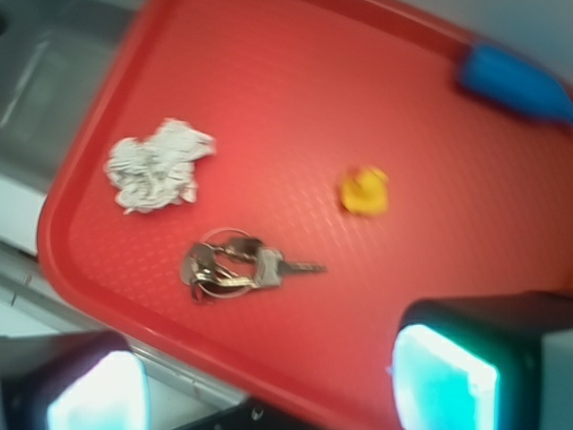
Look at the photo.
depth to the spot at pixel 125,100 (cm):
25.3
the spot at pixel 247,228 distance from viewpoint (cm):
24.5
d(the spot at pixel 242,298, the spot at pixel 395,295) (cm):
10.8
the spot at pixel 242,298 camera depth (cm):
23.9
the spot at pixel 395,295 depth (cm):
24.4
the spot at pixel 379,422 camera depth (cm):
23.0
